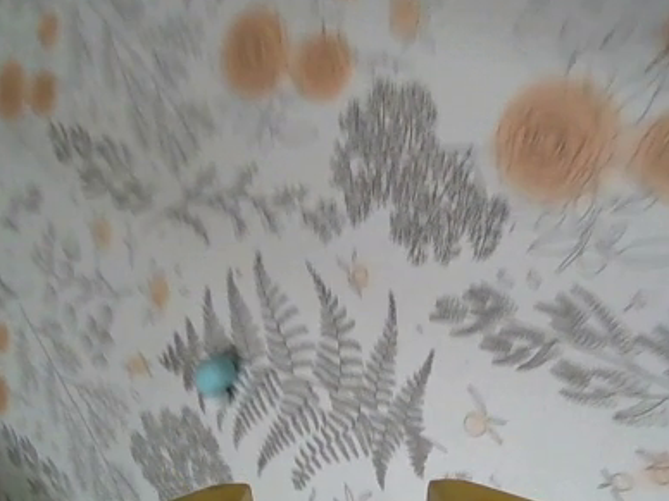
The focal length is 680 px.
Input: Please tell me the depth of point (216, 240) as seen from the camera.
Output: 32.5 centimetres
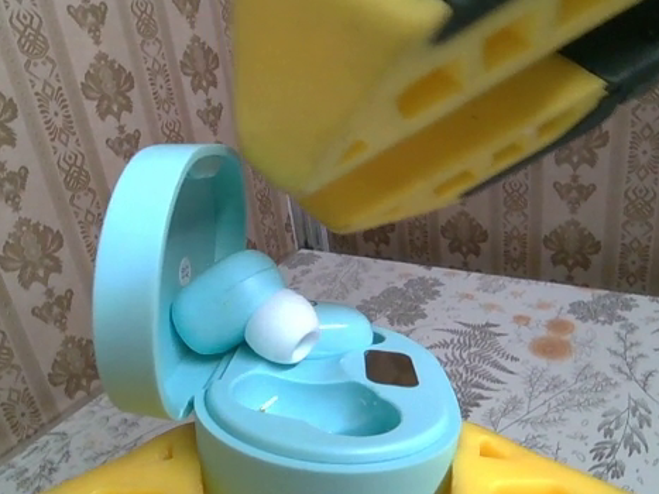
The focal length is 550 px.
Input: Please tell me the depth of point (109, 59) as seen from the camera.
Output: 58.9 centimetres
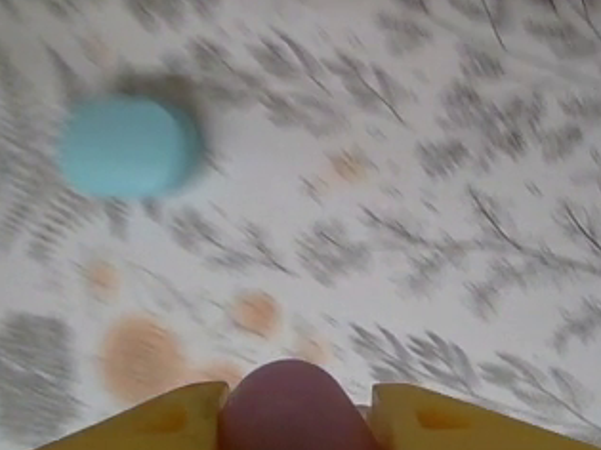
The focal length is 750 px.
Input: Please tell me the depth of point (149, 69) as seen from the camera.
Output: 31.7 centimetres
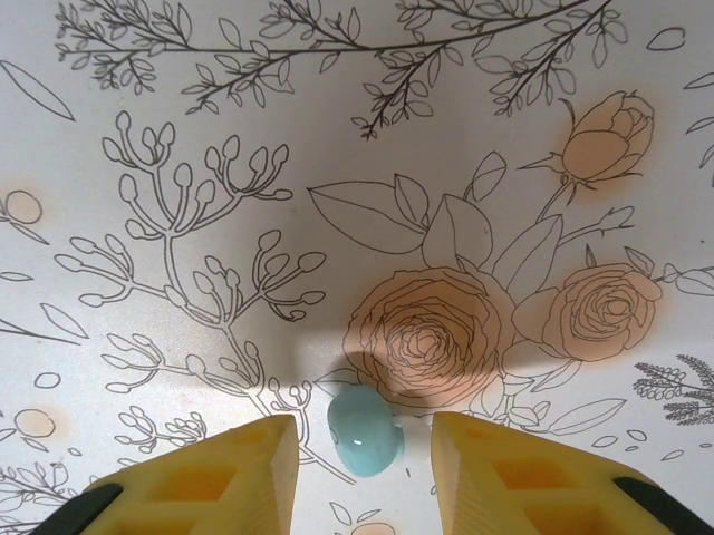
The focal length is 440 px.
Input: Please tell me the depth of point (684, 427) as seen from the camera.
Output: 11.6 centimetres
